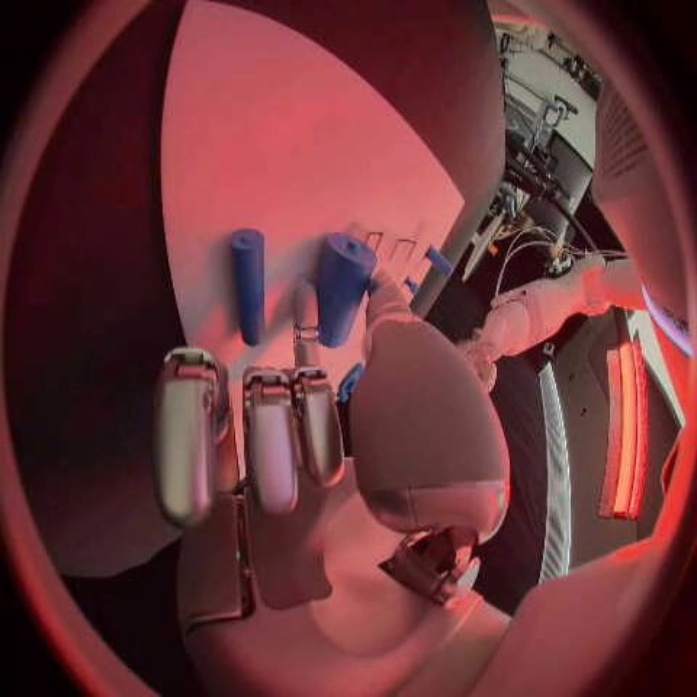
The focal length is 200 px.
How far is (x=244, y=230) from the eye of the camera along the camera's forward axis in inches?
2.88

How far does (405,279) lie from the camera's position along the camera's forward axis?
25.3cm

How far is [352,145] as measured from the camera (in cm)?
8.4

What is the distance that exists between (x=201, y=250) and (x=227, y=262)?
0.014 m

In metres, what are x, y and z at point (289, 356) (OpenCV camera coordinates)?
(-0.047, 0.007, 0.169)

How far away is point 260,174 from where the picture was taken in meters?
0.065

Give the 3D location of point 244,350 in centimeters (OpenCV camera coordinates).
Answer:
(-6.6, 0.2, 12.1)

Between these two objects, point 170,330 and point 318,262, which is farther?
point 318,262

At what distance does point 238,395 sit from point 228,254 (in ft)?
0.317

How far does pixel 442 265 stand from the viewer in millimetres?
236

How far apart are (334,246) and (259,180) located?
53 millimetres

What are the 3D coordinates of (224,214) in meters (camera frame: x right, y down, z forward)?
(-0.048, -0.043, 0.064)

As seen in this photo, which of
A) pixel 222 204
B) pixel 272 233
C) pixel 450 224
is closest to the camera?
pixel 222 204

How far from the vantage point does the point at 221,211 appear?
0.205 ft

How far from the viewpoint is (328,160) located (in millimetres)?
82

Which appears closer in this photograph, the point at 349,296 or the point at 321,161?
the point at 321,161

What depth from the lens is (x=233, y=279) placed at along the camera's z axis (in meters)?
0.086

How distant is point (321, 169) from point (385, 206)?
0.232 ft

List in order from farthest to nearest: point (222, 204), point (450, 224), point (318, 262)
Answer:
point (450, 224) > point (318, 262) > point (222, 204)

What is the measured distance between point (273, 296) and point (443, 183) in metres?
0.214

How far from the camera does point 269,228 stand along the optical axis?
0.276 feet

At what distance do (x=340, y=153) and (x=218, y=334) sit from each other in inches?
4.06

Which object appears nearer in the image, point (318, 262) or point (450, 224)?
point (318, 262)
